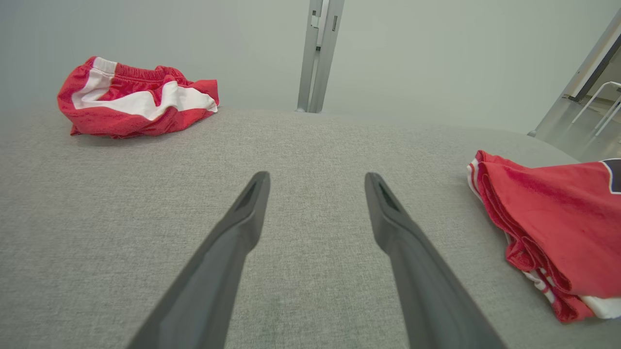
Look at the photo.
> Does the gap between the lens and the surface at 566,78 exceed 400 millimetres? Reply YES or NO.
YES.
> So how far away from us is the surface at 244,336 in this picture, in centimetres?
~13.9 centimetres.
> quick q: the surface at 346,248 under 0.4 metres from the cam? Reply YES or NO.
YES.
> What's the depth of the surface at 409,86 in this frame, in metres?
~0.746 metres.
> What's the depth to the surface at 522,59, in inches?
~30.1 inches.
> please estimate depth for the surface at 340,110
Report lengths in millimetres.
~756 millimetres.
